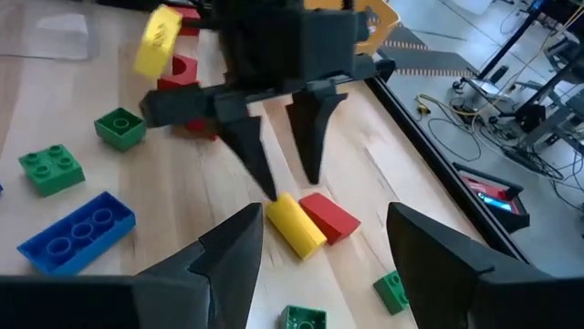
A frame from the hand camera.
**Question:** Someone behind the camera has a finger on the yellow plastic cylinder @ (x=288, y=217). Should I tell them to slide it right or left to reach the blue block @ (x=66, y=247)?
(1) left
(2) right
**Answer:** (1) left

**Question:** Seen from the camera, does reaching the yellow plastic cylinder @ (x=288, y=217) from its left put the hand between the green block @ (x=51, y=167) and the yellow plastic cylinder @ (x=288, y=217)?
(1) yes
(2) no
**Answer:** (1) yes

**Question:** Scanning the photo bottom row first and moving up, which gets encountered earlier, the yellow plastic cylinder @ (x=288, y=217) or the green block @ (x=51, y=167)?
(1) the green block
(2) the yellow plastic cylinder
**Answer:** (2) the yellow plastic cylinder

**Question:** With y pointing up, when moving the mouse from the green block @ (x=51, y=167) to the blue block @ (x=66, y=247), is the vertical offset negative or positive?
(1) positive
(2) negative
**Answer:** (2) negative

